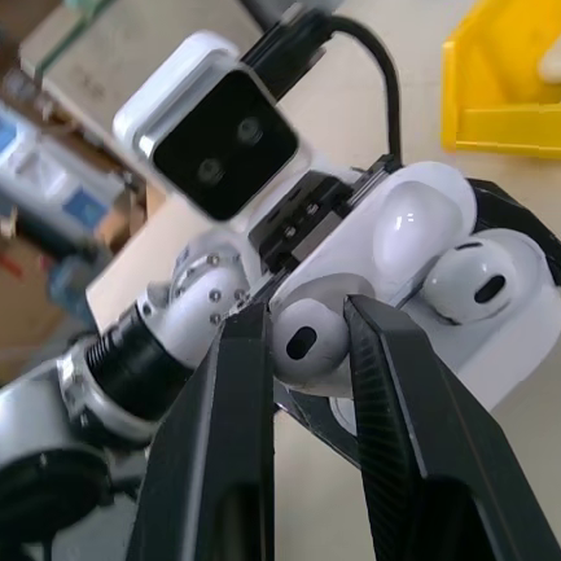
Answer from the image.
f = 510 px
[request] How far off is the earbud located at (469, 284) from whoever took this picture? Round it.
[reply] 5 in
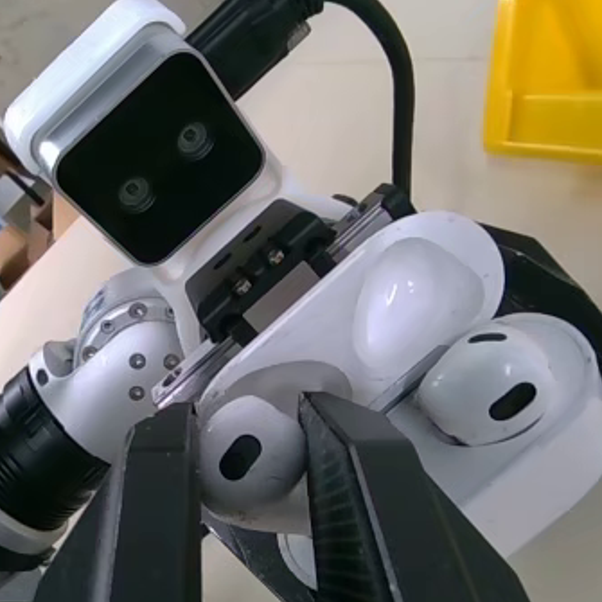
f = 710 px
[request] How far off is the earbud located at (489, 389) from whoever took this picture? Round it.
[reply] 4 in
